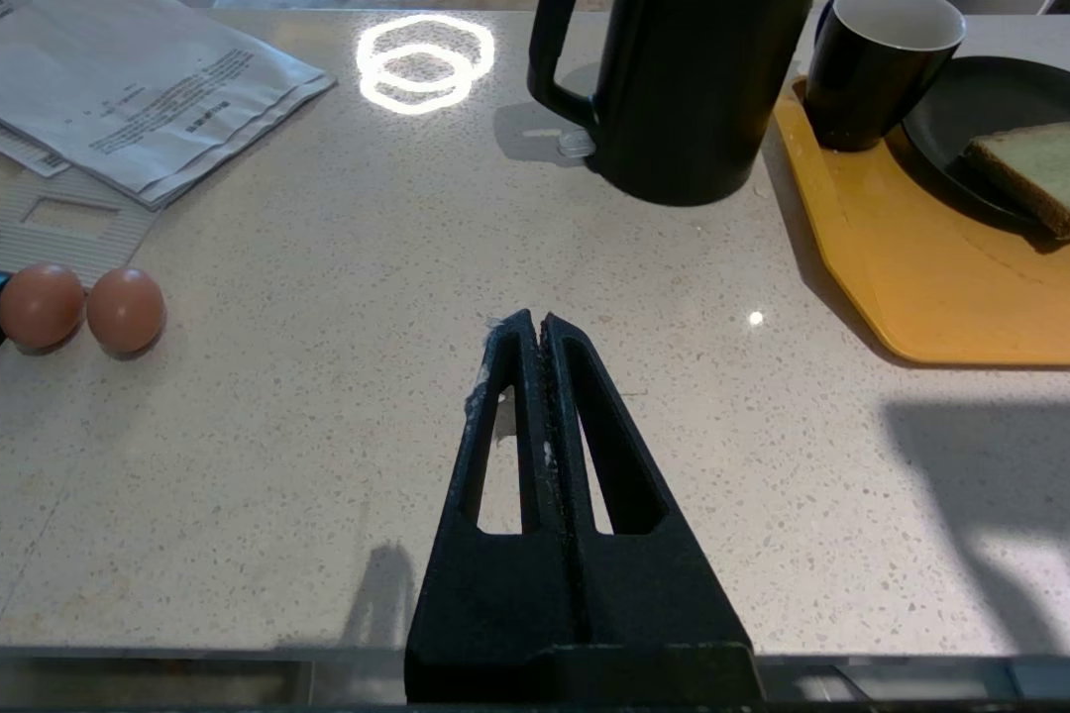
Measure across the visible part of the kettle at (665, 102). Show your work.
Real size ≈ 16.1 cm
Edges: (541, 102), (774, 102)
Apparent size = 774 − 541 = 233 px
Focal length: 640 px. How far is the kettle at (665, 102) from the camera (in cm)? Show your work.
Distance from the camera = focal length × real size ÷ apparent size = 640 × 16.1 ÷ 233 = 44.2 cm
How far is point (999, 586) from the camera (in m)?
0.338
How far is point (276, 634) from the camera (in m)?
0.329
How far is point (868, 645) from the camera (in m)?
0.323
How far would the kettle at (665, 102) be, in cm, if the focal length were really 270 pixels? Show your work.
Distance from the camera = focal length × real size ÷ apparent size = 270 × 16.1 ÷ 233 = 18.7 cm
